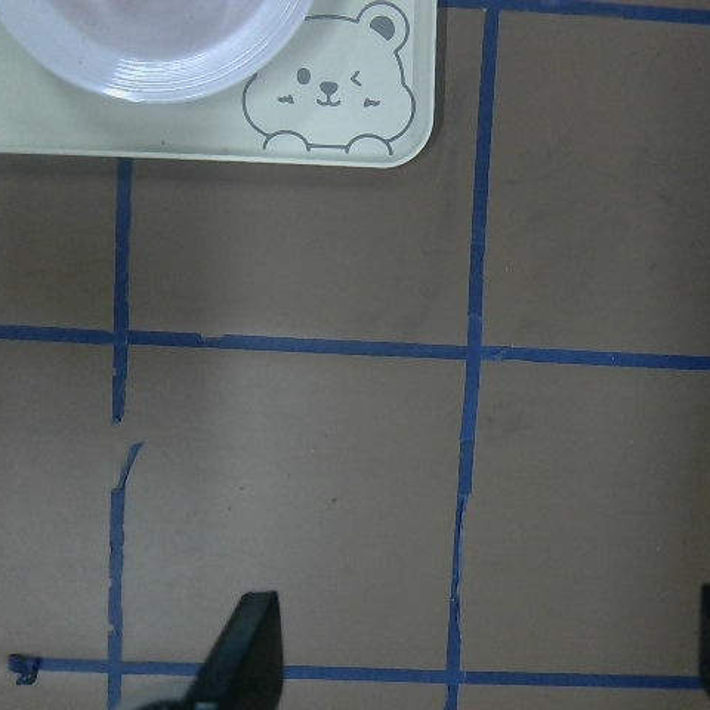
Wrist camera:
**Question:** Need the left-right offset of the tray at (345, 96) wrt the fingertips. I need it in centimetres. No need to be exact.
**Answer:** The side offset from the fingertips to the tray at (345, 96) works out to 7 cm left.

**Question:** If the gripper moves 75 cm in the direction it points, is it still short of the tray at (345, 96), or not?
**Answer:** no

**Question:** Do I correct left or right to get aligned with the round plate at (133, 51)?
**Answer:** Relative to the gripper, the round plate at (133, 51) is on the left.

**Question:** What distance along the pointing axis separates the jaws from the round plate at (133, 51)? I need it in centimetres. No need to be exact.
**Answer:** The remaining forward travel before the fingers are even with the round plate at (133, 51) is 32 cm.

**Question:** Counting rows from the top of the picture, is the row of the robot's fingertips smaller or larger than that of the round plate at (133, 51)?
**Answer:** The row number is larger for the robot's fingertips.

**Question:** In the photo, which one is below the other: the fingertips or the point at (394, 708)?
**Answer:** In the photo, the point at (394, 708) is below the fingertips.

